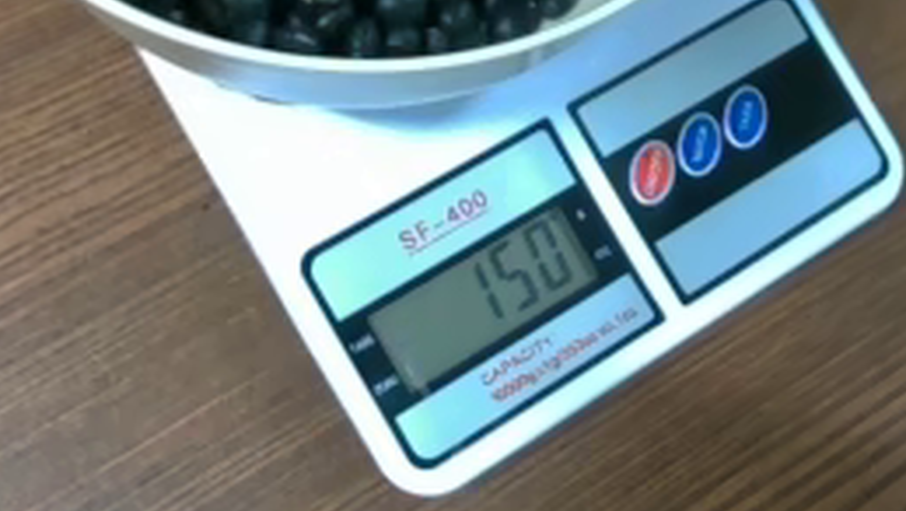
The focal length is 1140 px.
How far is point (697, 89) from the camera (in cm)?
28.1
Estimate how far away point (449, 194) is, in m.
0.26
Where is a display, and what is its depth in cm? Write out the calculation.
Location: (522, 274)
Endpoints: (388, 359), (575, 242)
Apparent size = sqrt((575 - 388)^2 + (359 - 242)^2) = 221 px
True size ≈ 5.1 cm
Depth = focal length * true size / apparent size = 1140 * 5.1 / 221 = 26.3 cm
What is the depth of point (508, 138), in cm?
26.9
